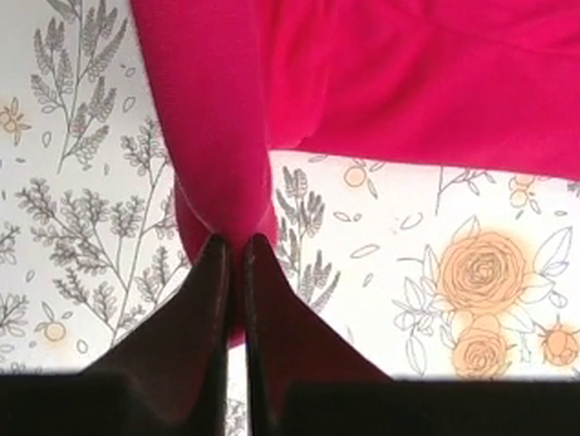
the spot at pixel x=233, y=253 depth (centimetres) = 13.3
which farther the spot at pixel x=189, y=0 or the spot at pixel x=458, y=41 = spot at pixel x=458, y=41
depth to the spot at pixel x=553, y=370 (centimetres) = 35.9
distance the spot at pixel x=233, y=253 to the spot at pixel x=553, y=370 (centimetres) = 27.2
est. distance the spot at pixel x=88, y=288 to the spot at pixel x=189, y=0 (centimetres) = 15.9
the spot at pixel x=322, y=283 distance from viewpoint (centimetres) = 32.8
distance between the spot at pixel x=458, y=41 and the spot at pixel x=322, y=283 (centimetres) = 12.0
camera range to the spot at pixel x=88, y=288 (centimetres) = 31.3
